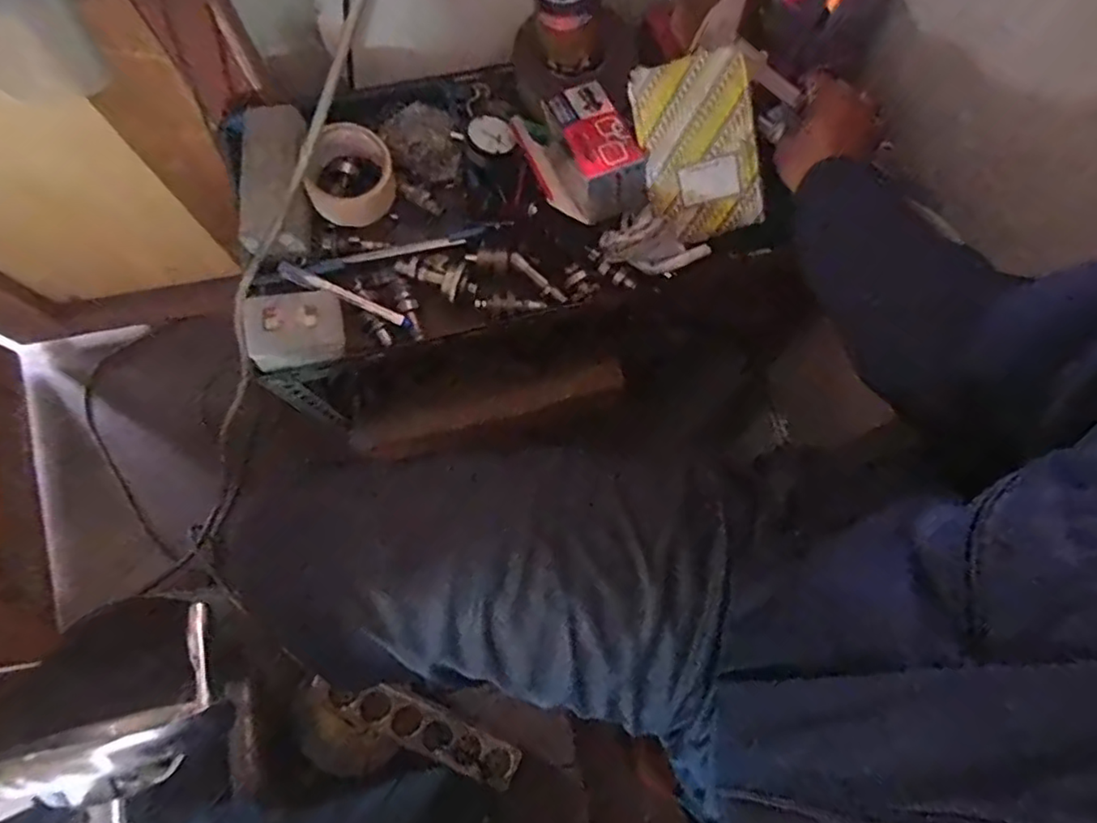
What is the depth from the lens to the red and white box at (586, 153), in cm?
62.6
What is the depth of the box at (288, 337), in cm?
60.0
